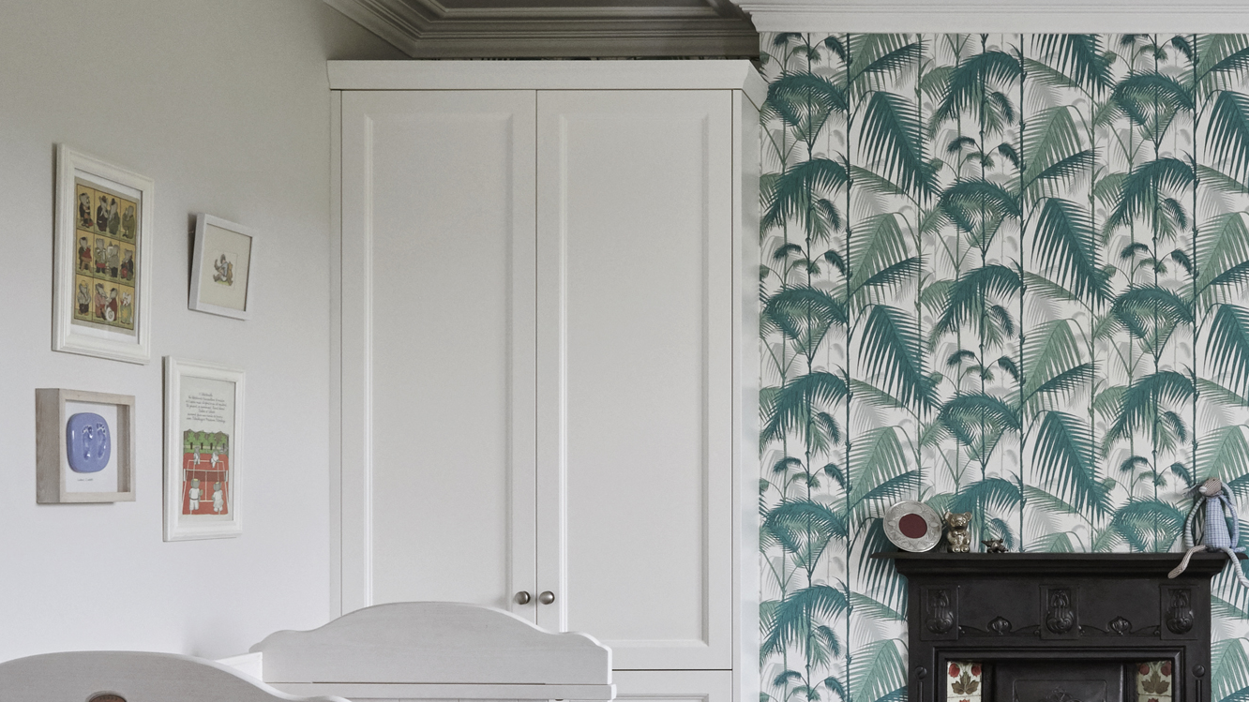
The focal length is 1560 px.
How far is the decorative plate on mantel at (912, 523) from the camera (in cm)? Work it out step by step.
Edges: (883, 525), (942, 525)
Real span ≈ 17.3 cm
Span in pixels = 942 − 883 = 59 px
Depth = focal length × real span / span in pixels = 1560 × 17.3 / 59 = 457.4 cm
